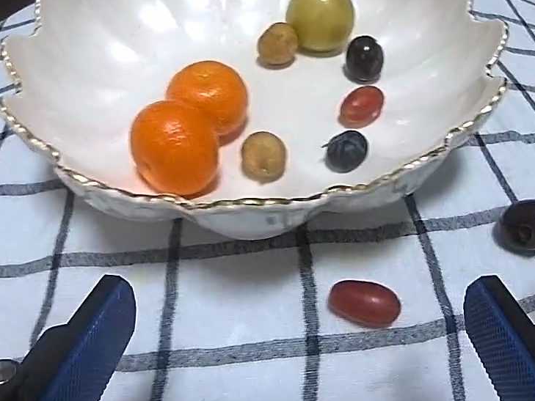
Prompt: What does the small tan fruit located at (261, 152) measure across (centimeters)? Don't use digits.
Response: two centimetres

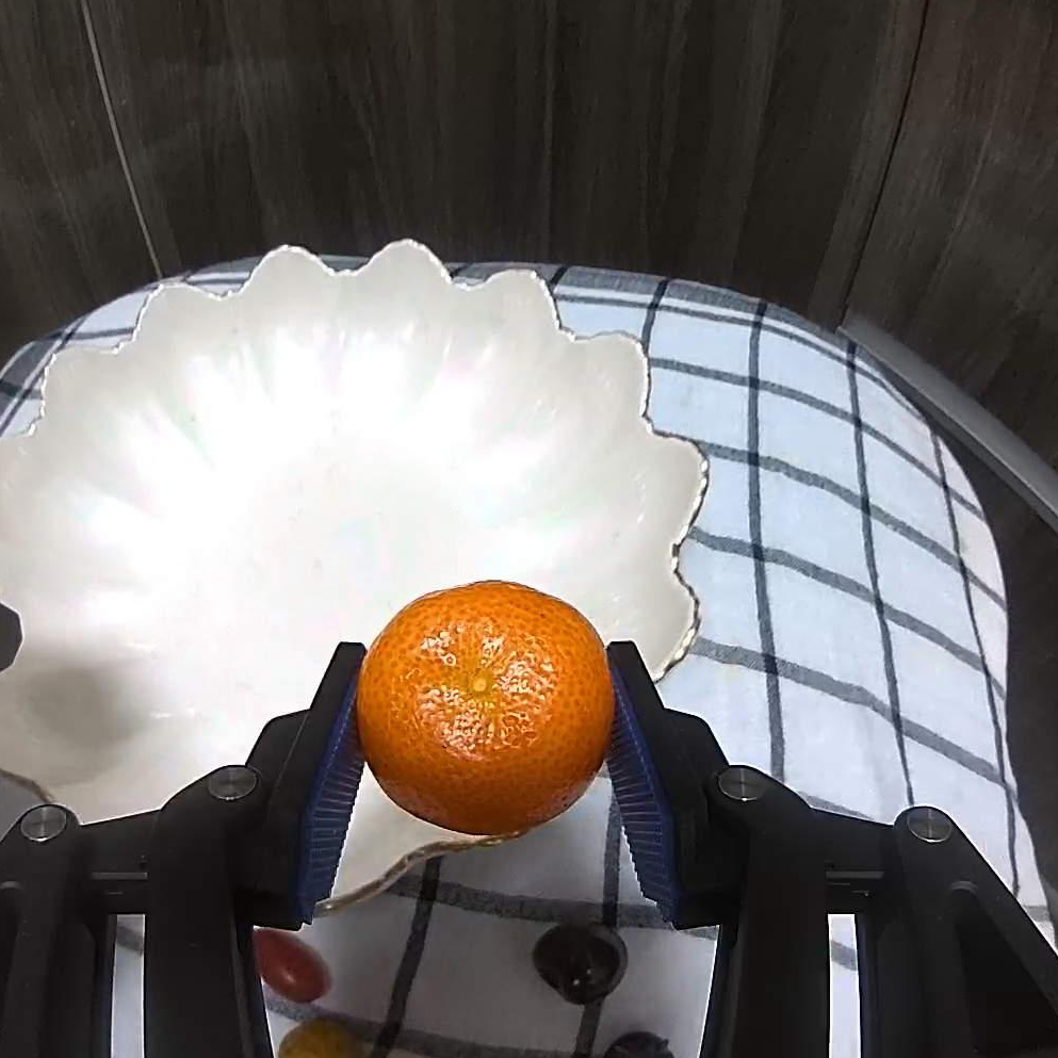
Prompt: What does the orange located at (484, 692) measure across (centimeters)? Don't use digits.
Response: four centimetres

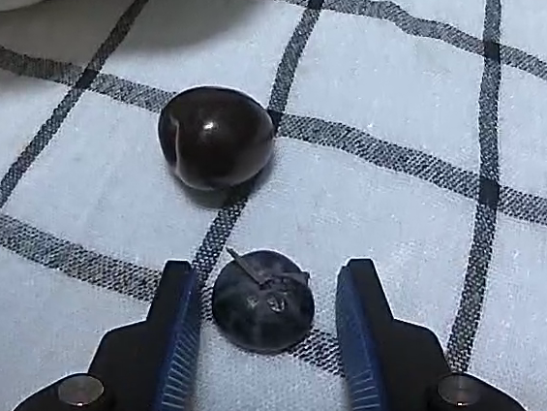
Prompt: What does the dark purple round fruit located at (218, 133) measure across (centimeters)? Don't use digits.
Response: three centimetres

